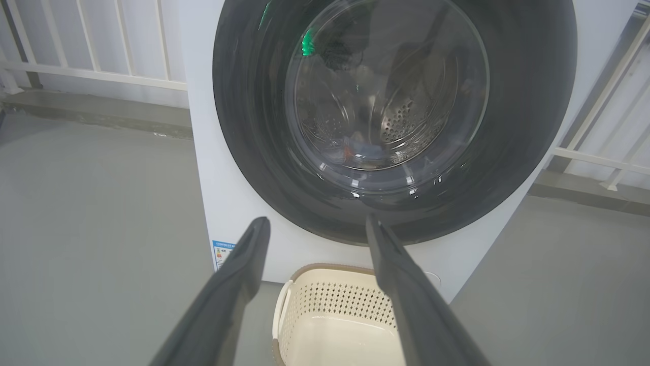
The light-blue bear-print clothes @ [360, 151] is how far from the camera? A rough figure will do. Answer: 0.43 m
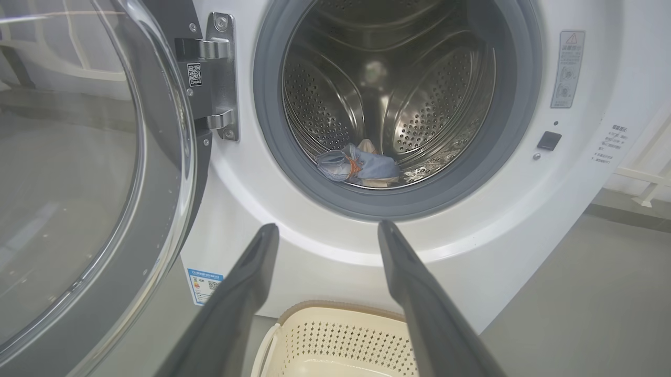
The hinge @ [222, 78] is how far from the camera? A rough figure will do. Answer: 0.28 m
